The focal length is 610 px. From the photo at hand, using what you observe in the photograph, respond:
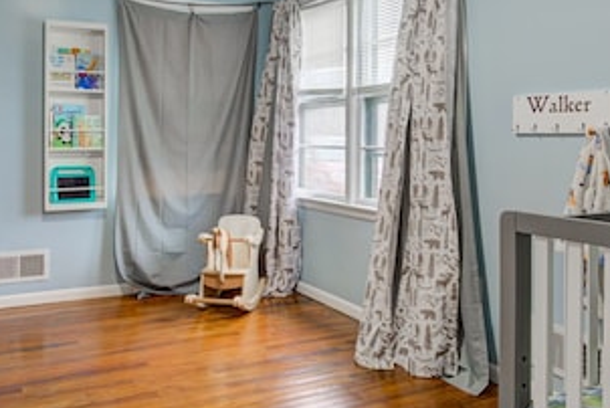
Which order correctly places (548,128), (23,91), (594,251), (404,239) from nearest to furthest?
(594,251) → (548,128) → (404,239) → (23,91)

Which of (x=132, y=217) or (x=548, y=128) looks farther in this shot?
(x=132, y=217)

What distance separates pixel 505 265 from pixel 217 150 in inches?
111

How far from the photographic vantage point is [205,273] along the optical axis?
150 inches

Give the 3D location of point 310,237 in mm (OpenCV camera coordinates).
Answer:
(28, 204, 4076)

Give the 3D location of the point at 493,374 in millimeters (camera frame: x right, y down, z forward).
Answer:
(801, 714, 2744)

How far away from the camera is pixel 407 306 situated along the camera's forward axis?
2.93 meters

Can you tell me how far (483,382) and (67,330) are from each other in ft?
6.94

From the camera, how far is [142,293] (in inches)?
159

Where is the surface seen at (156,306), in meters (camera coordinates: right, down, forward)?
(-0.92, 0.61, 3.85)

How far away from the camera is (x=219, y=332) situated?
3385 millimetres

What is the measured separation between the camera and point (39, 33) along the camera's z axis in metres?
3.62

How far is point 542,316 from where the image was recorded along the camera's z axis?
5.22 feet

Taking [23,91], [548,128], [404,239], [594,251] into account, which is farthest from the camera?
[23,91]

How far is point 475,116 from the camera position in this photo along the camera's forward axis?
2.73m

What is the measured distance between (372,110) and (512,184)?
1172 mm

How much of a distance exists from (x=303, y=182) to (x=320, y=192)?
21 centimetres

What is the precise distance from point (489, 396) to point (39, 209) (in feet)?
9.03

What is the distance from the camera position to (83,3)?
372 centimetres

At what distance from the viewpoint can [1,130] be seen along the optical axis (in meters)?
3.60

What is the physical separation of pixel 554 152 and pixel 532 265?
2.80 feet

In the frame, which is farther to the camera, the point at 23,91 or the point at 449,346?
the point at 23,91
